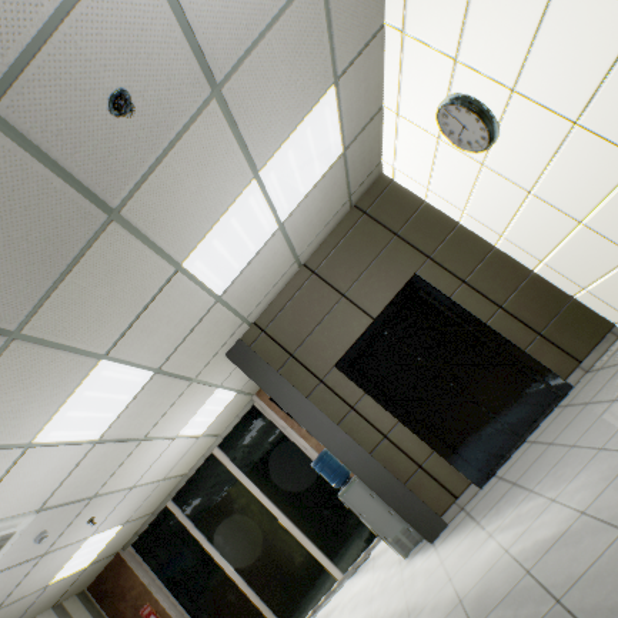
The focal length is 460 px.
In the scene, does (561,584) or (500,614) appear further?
(500,614)

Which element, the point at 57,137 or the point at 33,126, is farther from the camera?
the point at 57,137

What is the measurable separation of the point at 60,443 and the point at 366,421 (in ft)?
11.1

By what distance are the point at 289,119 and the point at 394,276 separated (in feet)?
8.78

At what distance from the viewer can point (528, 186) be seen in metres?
4.51

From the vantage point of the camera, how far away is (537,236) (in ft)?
16.6

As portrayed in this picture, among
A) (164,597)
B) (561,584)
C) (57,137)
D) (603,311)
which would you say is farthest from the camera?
(164,597)

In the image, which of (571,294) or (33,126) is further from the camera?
(571,294)

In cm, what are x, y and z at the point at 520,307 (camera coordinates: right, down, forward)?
(237, 2, 559)

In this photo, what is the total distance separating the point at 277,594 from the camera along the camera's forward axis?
25.2ft

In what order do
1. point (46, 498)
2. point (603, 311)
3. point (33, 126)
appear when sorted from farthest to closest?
point (603, 311)
point (46, 498)
point (33, 126)

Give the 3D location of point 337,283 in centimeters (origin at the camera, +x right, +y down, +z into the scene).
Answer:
(32, -30, 597)

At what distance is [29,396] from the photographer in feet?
10.5

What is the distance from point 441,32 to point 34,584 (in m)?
7.86

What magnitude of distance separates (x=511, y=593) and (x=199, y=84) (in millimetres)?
3639

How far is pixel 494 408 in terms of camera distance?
17.9 feet

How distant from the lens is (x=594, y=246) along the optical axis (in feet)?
15.0

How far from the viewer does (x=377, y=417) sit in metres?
5.48

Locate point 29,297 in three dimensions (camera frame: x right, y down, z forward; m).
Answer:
(-1.73, -0.07, 2.64)

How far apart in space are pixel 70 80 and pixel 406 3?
8.91 ft

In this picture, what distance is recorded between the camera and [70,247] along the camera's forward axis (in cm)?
269

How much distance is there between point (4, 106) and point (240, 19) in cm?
145

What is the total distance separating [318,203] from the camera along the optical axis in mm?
5258
